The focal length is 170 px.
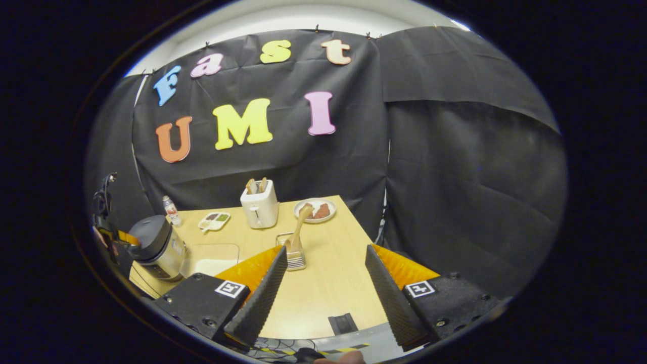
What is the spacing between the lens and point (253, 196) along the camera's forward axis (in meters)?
0.61

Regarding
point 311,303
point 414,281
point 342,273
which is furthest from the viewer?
point 342,273

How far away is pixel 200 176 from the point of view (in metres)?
0.80

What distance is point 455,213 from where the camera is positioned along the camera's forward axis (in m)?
0.62

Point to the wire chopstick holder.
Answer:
(293, 253)

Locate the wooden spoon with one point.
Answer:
(299,222)

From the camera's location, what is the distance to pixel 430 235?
0.77 meters

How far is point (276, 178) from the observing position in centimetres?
94.7

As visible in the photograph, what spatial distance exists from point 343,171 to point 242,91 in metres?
0.88

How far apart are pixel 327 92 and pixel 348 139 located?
1.226 feet

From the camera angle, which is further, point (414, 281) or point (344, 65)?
point (344, 65)

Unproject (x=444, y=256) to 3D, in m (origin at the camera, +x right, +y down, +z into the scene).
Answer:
(0.696, 0.467, 0.668)

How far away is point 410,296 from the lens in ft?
0.18

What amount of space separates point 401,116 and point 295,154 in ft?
2.35

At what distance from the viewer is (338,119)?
0.93 meters

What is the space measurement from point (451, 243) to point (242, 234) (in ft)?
3.44

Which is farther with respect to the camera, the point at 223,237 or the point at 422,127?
the point at 422,127

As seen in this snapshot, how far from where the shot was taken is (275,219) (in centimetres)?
68.4

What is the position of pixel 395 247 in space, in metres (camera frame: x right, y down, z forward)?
(0.570, 0.574, 1.143)
